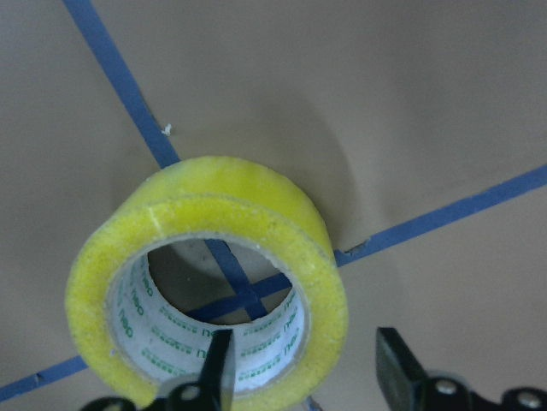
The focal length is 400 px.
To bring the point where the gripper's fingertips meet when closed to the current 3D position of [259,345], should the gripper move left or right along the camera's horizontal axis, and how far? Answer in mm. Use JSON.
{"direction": "left", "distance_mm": 20}

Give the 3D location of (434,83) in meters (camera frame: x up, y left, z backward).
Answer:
(0.052, -0.068, -0.169)

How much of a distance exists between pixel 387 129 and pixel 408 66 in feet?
0.090

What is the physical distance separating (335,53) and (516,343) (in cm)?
18.8

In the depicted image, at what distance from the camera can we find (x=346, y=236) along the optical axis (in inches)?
7.77

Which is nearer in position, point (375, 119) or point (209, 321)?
point (375, 119)

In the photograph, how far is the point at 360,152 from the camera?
0.594ft

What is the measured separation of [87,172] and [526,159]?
20.3 centimetres

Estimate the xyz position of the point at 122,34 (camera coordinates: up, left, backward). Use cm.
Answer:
(7.0, 6.3, -16.3)

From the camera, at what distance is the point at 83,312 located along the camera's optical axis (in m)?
0.157

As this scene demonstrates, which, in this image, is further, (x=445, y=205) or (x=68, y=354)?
(x=68, y=354)

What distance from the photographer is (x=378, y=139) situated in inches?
7.03

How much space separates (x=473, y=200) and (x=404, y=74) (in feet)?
0.228

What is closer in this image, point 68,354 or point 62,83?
point 62,83

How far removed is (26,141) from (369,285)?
18.0cm

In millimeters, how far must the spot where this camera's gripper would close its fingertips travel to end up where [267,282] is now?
53

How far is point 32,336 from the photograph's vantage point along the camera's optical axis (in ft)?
0.733

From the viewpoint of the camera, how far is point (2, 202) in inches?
7.57

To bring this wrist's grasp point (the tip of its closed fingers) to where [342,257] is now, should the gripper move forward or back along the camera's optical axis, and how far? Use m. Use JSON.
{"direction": "forward", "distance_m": 0.041}

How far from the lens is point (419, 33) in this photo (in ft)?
0.531

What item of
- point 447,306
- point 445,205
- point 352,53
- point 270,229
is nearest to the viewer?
point 270,229

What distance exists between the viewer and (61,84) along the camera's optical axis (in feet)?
0.560

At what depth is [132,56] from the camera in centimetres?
16.6

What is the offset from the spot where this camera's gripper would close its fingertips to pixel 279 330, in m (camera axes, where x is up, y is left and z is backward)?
(-0.003, 0.010, -0.034)

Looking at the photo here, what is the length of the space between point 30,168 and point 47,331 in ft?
0.317

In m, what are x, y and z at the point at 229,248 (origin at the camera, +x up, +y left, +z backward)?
(-0.022, 0.023, -0.201)

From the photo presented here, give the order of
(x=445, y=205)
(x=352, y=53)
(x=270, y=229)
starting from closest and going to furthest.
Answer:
1. (x=270, y=229)
2. (x=352, y=53)
3. (x=445, y=205)
